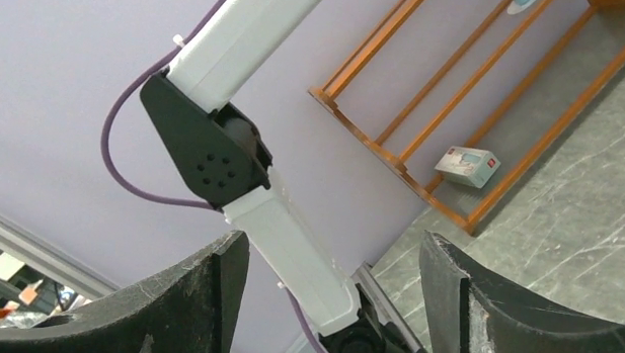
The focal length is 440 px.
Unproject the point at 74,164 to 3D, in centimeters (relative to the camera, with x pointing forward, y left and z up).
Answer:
(70.8, 36.4, 1.8)

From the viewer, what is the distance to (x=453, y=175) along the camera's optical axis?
71.9 centimetres

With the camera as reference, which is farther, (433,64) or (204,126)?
(433,64)

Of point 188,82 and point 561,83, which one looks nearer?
point 188,82

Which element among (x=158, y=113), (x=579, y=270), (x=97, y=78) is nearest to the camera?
(x=158, y=113)

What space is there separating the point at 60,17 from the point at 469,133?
2.237 ft

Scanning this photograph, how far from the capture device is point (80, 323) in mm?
79

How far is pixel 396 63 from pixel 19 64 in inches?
22.45

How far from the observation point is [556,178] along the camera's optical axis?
0.585 metres

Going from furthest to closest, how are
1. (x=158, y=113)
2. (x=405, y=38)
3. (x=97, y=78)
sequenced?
(x=405, y=38), (x=97, y=78), (x=158, y=113)

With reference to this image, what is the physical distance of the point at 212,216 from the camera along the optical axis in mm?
763

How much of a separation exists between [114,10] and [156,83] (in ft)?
1.247

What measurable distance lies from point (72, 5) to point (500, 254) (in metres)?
0.698

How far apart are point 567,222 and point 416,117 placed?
1.033 feet

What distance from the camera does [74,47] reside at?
673mm

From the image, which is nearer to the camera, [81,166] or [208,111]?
[208,111]

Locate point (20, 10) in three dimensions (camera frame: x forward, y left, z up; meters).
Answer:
(0.652, 0.405, 0.231)

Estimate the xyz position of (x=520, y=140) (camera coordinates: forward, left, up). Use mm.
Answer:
(701, -344, 61)

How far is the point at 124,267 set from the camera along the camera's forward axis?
75.6 centimetres

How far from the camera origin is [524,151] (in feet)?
2.205

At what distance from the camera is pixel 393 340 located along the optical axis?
1.872 ft

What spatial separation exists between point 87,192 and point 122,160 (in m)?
0.075

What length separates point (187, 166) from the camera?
1.301 ft
